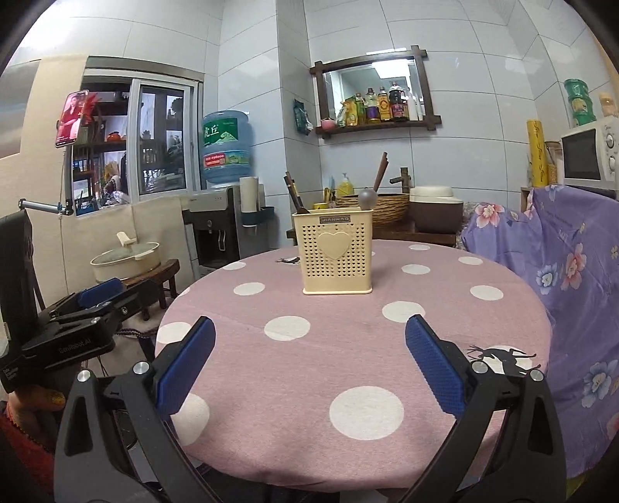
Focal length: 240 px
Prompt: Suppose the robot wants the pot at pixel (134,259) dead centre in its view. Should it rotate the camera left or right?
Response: Left.

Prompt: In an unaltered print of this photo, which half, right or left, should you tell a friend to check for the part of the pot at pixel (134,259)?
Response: Left.

